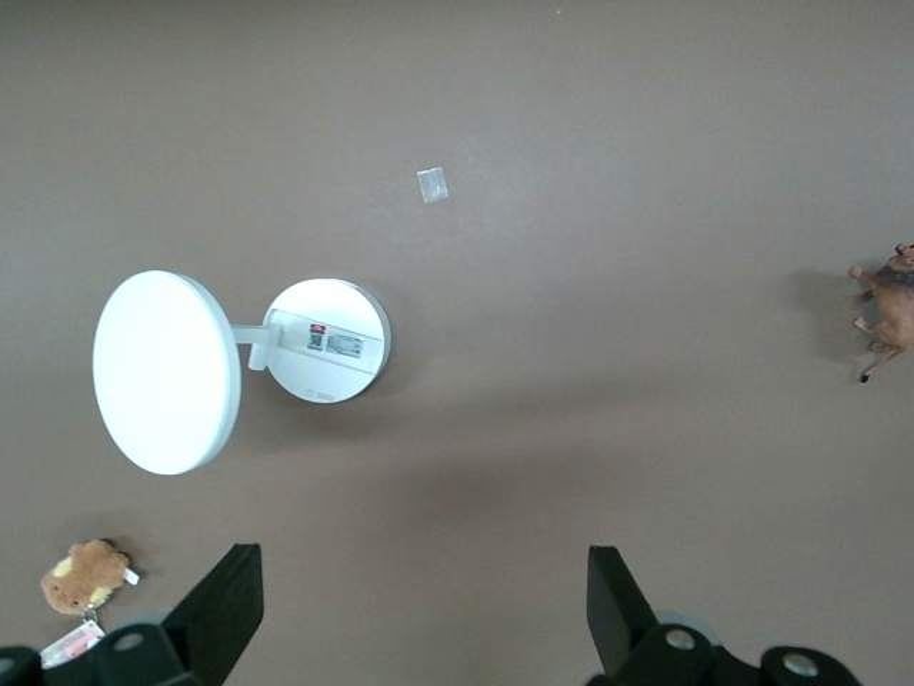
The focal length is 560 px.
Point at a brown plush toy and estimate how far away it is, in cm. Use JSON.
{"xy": [89, 573], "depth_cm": 55.5}
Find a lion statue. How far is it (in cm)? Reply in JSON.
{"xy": [891, 303], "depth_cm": 48.7}
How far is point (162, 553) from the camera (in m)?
0.584
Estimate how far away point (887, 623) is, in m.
0.562
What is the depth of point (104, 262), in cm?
54.7
